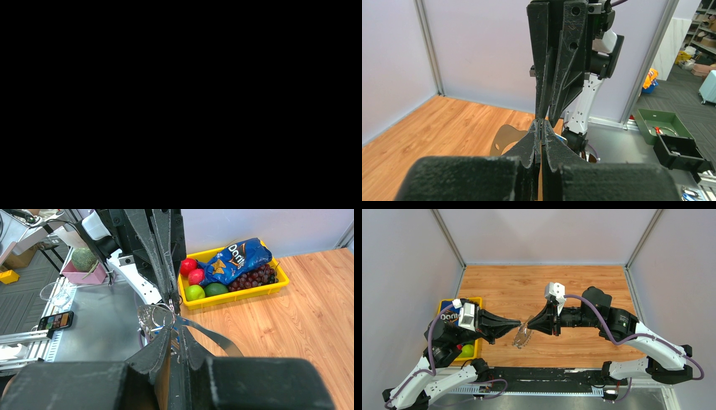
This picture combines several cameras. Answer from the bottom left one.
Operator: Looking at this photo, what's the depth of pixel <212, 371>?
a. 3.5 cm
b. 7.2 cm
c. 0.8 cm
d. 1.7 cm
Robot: a. 3.5 cm
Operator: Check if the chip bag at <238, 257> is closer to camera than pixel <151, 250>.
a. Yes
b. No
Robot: b. No
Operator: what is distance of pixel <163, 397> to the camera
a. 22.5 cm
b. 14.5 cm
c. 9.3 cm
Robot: c. 9.3 cm
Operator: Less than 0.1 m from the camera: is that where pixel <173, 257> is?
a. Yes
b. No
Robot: b. No
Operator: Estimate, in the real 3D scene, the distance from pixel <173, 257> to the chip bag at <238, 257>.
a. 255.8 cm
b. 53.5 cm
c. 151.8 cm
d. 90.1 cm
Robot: b. 53.5 cm
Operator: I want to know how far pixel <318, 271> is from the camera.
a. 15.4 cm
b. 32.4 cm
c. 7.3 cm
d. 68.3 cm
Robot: d. 68.3 cm
